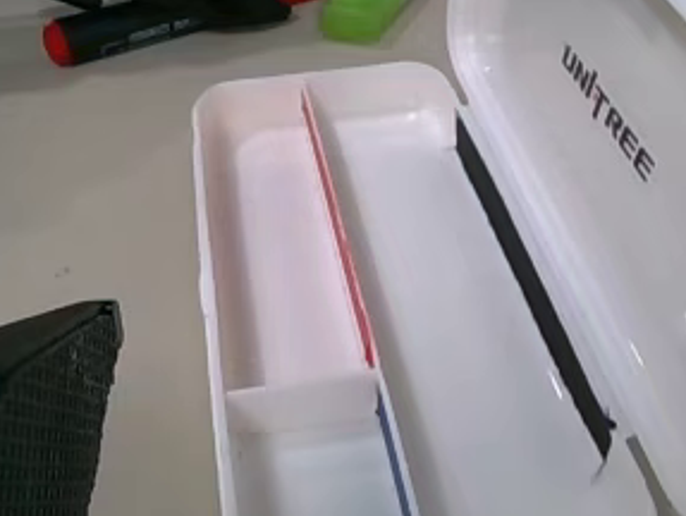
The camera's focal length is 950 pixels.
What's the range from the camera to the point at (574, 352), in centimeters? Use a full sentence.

The point at (574, 352) appears at a camera distance of 22.6 cm.

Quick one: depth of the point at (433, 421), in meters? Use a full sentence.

The point at (433, 421) appears at a camera distance of 0.235 m.

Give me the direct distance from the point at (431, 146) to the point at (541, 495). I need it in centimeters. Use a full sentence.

The Euclidean distance from the point at (431, 146) to the point at (541, 495) measures 13.9 cm.

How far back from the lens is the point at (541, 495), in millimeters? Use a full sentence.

Relative to the camera, the point at (541, 495) sits at a depth of 215 mm.

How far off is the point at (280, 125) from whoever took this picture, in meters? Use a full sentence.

The estimated depth of the point at (280, 125) from the camera is 0.336 m.

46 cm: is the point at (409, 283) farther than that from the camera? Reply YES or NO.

NO

